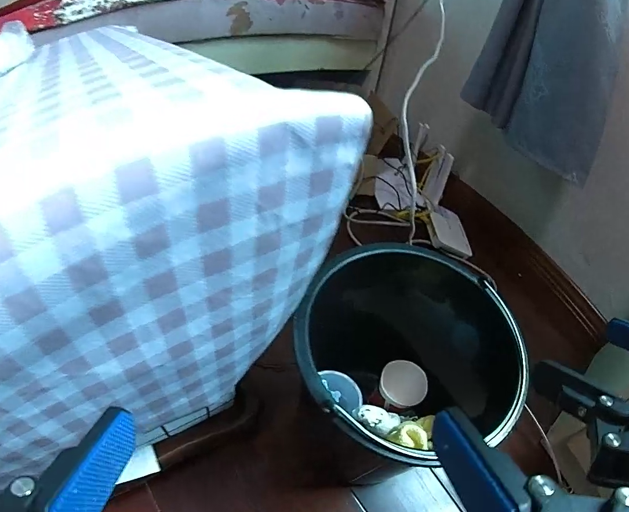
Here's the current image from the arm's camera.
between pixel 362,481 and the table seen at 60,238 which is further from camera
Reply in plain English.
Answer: Pixel 362,481 is the farther one.
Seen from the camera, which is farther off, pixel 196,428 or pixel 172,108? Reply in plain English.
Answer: Pixel 196,428.
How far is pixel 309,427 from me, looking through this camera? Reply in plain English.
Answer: 45.9 centimetres from the camera.
